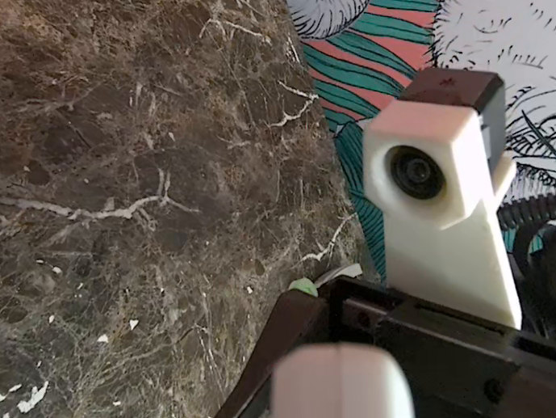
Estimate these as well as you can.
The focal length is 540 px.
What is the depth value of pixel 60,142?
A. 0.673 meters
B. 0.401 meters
B. 0.401 meters
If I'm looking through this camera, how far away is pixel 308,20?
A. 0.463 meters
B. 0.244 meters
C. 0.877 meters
C. 0.877 meters
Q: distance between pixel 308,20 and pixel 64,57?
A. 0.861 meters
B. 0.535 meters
B. 0.535 meters
